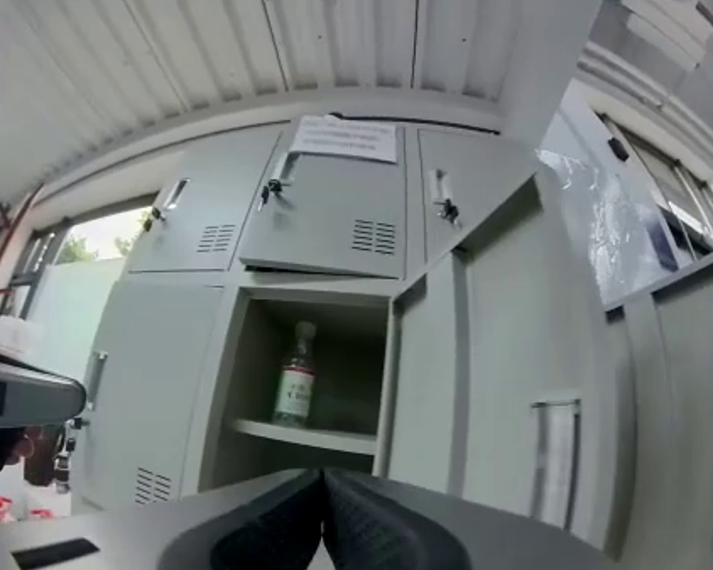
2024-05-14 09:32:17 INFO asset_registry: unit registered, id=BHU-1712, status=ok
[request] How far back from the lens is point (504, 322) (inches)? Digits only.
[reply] 7.0
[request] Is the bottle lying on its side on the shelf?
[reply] No, the bottle is standing upright on the shelf.
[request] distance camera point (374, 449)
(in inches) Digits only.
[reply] 11.0
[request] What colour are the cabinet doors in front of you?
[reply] The cabinet doors are light grey.
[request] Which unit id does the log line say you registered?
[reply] BHU-1712
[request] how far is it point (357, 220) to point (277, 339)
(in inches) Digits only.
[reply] 10.9
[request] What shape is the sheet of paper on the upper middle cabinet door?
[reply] The sheet of paper is rectangular.
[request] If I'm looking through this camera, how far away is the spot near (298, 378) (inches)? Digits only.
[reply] 16.8
